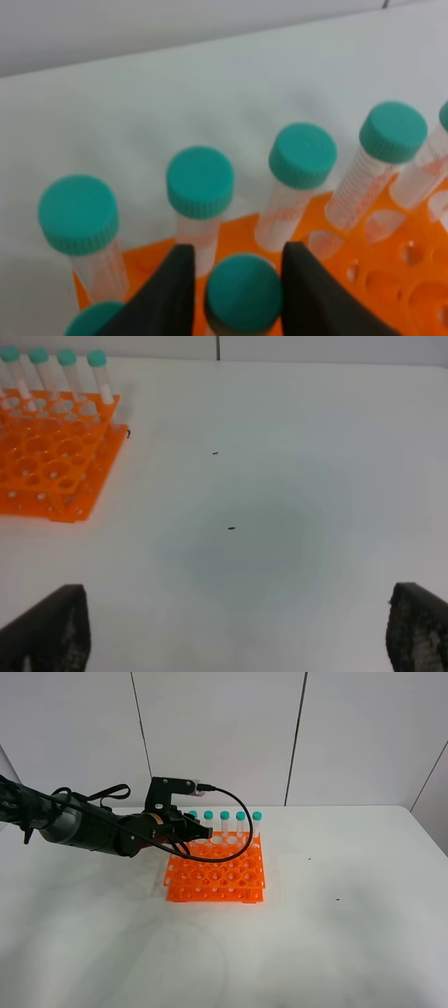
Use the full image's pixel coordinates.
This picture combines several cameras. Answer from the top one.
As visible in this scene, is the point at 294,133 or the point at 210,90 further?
the point at 210,90

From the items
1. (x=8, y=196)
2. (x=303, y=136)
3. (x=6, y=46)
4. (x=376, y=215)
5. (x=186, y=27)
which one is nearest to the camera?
(x=303, y=136)

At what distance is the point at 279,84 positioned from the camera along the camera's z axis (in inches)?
12.50

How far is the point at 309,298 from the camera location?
91mm

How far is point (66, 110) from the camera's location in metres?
0.282

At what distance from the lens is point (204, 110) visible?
295mm

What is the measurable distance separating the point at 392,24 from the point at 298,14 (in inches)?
3.32

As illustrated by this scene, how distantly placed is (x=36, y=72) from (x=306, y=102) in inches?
7.54

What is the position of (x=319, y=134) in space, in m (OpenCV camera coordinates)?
(0.029, -0.012, 0.136)

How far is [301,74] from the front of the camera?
32.6 cm

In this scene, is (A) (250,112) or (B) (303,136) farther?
(A) (250,112)

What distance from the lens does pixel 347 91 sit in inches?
12.63

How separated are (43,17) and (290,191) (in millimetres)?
229

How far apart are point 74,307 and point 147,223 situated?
0.057 meters

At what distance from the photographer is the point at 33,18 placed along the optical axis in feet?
0.926

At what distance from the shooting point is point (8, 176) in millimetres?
250

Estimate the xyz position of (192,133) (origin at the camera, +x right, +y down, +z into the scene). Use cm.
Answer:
(-2.3, -2.5, 28.3)
